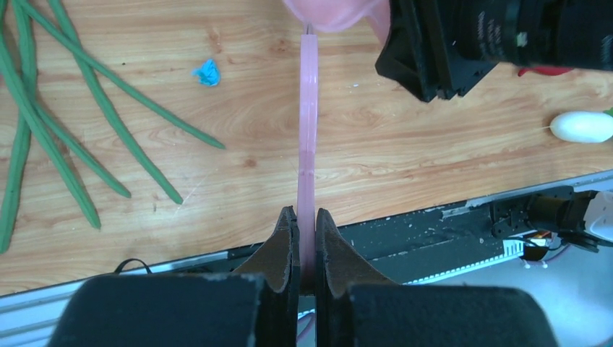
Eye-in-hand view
For this image, determine the depth of pixel <196, 92>. [inches] Roughly is fine. Answer: 16 inches.
Say how far pixel <40, 160> is from the thin pink brush at <309, 108>. [inches] Roughly is fine. Answer: 15 inches.
how far past pixel <316, 231> is the thin pink brush at <309, 108>, depth-wise
[inches] Roughly is fine. Answer: 2 inches.
From this vantage point, how far off is pixel <66, 283> in inches? Roughly is fine. Answer: 15 inches.
How far does the camera sit from pixel <171, 75> in inches? Roughly is fine. Answer: 16 inches.
Distance of pixel <185, 92> from the lens in inches? Roughly is fine. Answer: 16 inches.
Tell me the distance between pixel <185, 92> and pixel <171, 75>. [inches] Roughly is fine. Answer: 1 inch.
Say whether pixel <40, 160> is located less than 6.4 inches from the camera that shot this. (yes/no) Answer: No.
